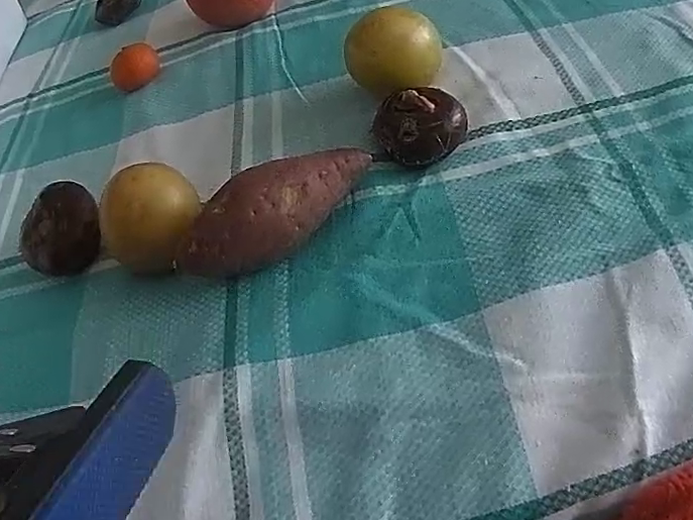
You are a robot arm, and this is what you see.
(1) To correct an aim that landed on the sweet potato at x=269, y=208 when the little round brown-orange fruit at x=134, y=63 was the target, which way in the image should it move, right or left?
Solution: left
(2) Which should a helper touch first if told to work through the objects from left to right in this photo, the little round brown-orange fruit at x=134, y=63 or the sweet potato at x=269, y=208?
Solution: the little round brown-orange fruit
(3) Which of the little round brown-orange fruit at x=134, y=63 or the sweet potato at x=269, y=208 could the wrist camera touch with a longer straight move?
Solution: the little round brown-orange fruit
